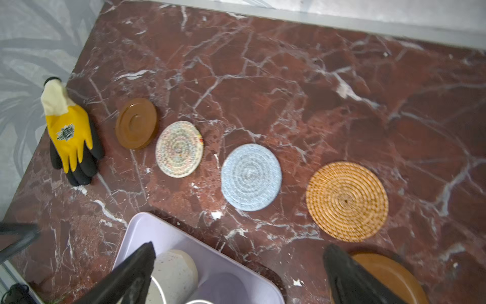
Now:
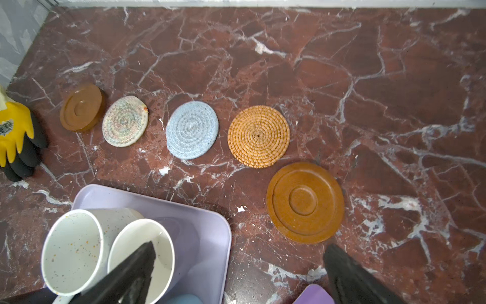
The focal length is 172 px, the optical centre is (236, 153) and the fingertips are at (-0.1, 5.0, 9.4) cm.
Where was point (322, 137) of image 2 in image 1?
[412, 227]
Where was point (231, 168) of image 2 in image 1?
[291, 233]
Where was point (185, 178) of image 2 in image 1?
[238, 229]
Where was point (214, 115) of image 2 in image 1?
[278, 167]
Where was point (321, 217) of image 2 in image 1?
out of view
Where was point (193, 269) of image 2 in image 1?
out of view
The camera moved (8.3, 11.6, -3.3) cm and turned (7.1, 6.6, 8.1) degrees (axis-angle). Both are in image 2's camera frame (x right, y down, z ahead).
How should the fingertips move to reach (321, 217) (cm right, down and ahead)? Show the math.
In image 1: out of view, so can't triangulate
Estimated depth ~ 24.6 cm
Right of the camera ~ 12.2 cm
Down from the camera ~ 8.7 cm
From the fingertips = (right, down, depth) - fingertips = (12.2, 8.7, 24.6) - (-0.1, 5.0, 9.4) = (12.3, 3.7, 15.2) cm
Is that point where the fingertips would close? no
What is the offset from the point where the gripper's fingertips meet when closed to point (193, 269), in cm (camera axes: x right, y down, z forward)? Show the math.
In image 1: out of view, so can't triangulate
Estimated depth ~ 26.4 cm
Right of the camera ~ -6.6 cm
Down from the camera ~ 16.8 cm
From the fingertips = (right, down, depth) - fingertips = (-6.6, 16.8, 26.4) - (-0.1, 5.0, 9.4) = (-6.5, 11.8, 17.0) cm
Is that point where the fingertips would close? no
